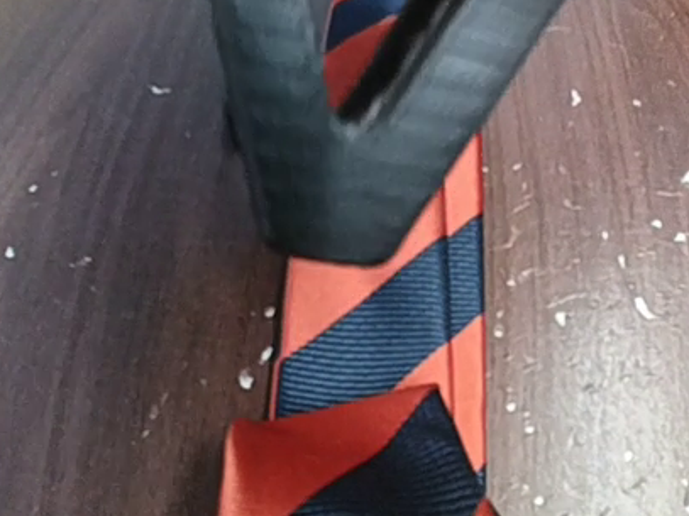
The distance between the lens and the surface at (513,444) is eleven centimetres.
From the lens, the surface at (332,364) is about eleven centimetres away.
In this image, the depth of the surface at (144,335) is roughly twelve centimetres.
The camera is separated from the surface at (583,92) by sixteen centimetres.
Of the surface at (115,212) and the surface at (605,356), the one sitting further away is the surface at (115,212).
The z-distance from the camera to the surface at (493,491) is ten centimetres.
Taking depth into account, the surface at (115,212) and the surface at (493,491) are eleven centimetres apart.
